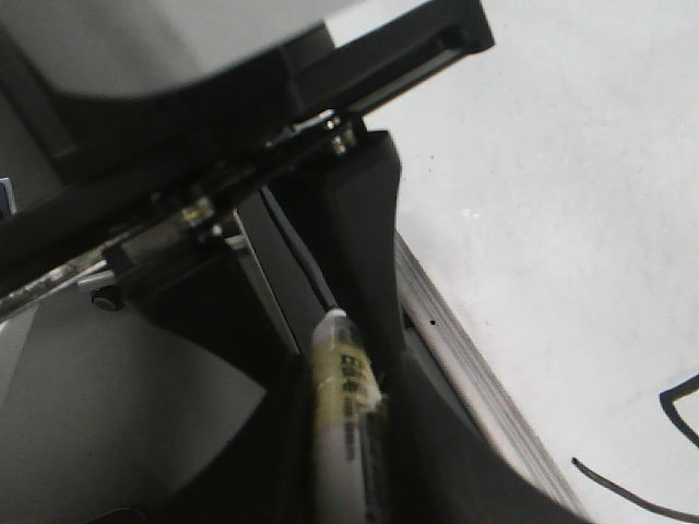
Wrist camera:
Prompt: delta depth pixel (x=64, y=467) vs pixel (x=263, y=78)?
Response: approx. 87.4 cm

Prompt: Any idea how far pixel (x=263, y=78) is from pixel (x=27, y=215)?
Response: approx. 5.2 cm

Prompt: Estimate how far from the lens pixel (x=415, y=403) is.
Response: approx. 9.0 cm

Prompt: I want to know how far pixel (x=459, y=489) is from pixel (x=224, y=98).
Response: approx. 7.2 cm

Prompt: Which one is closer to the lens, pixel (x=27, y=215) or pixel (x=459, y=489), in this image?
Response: pixel (x=459, y=489)

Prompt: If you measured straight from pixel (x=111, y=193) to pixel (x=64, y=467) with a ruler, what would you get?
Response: approx. 106.7 cm

